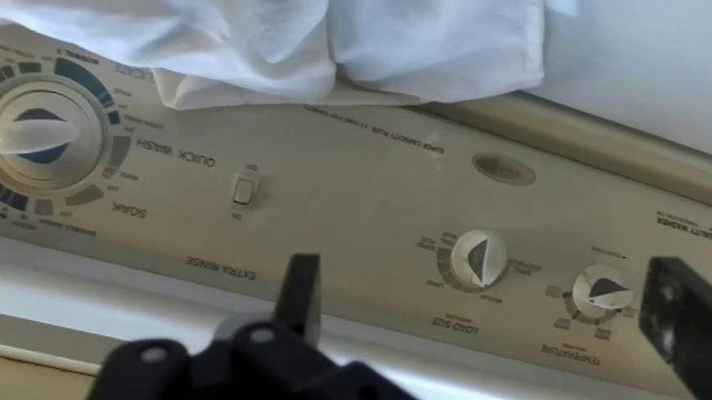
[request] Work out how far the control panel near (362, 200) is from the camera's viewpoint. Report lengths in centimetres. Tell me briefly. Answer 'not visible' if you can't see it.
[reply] Close to 40.4 cm.
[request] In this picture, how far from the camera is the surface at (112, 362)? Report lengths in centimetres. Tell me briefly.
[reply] Looks like 10.5 cm.
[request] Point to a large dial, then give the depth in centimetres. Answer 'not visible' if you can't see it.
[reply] (40, 135), 35.3 cm
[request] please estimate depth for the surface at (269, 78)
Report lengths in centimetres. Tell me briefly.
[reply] It's roughly 31.8 cm from the lens.
